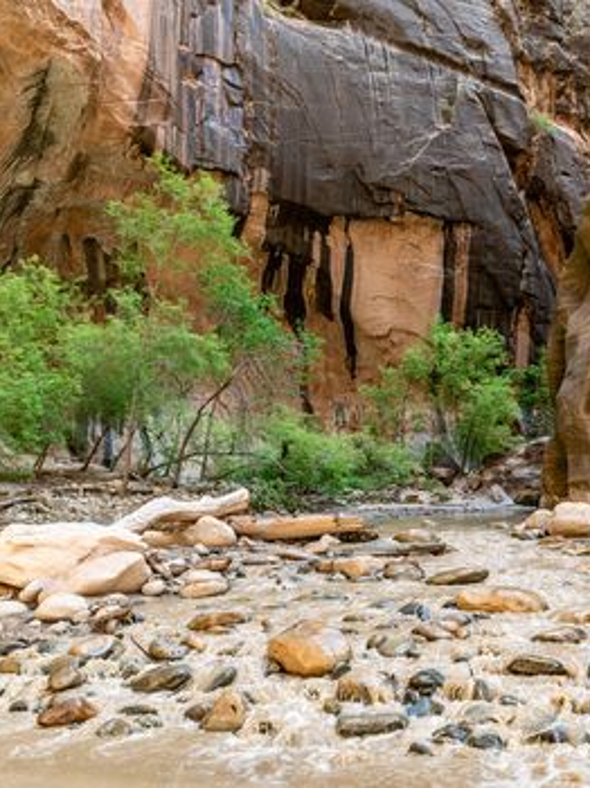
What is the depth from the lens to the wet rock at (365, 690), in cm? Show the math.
Opposite edges: (334, 690), (394, 690)
Real size across the view ≈ 25.8 cm
Size in the image = 394 - 334 = 60 px
Focal length ≈ 770 px
Distance = focal length · real size / size in the image = 770 · 25.8 / 60 = 331.1 cm
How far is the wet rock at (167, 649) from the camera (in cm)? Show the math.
Opposite edges: (146, 650), (188, 650)
Real size across the view ≈ 21.3 cm
Size in the image = 188 - 146 = 42 px
Distance = focal length · real size / size in the image = 770 · 21.3 / 42 = 390.5 cm
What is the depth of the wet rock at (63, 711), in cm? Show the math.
Opposite edges: (37, 716), (97, 709)
Real size across the view ≈ 24.9 cm
Size in the image = √((97 - 37)² + (716 - 709)²) = 60 px
Distance = focal length · real size / size in the image = 770 · 24.9 / 60 = 319.6 cm
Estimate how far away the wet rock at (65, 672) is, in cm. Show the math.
Opposite edges: (47, 675), (84, 675)
Real size across the view ≈ 17.1 cm
Size in the image = 84 - 47 = 37 px
Distance = focal length · real size / size in the image = 770 · 17.1 / 37 = 355.9 cm
